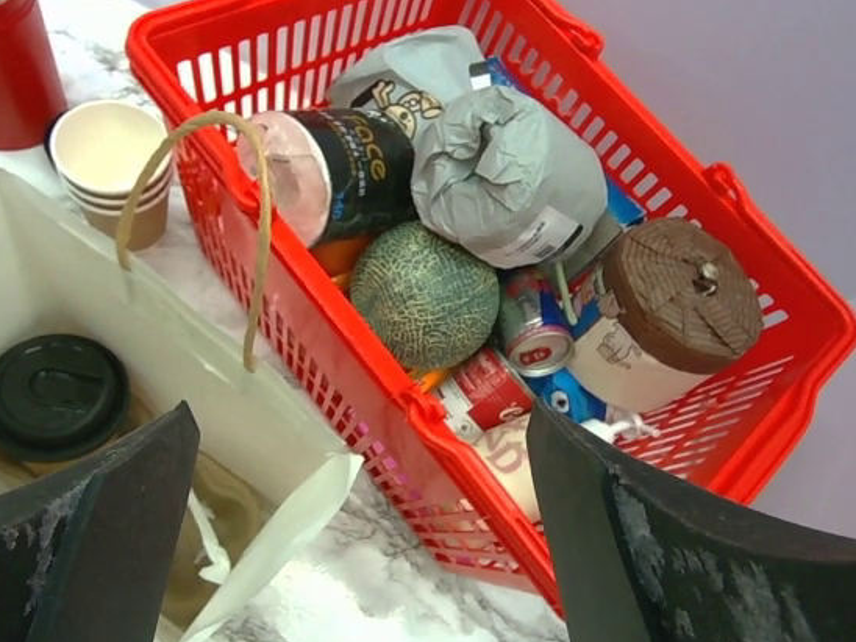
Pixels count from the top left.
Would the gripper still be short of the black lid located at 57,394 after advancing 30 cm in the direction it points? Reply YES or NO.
NO
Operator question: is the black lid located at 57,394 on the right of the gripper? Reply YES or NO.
NO
